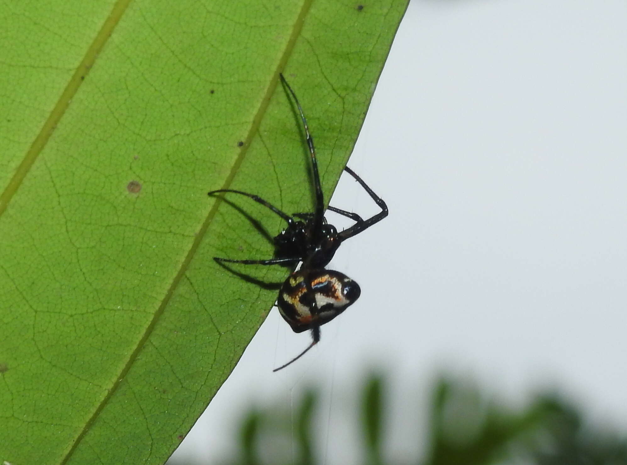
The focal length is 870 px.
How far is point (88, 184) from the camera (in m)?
0.05
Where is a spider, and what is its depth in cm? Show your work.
Pixel: (314, 254)
Endpoints: (281, 76), (307, 351)
Size in the image = √((307 − 281)² + (351 − 76)²) = 276 px
True size ≈ 2.2 cm
Depth = focal length × true size / size in the image = 870 × 2.2 / 276 = 6.9 cm
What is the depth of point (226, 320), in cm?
5.3
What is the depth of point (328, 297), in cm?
7.0
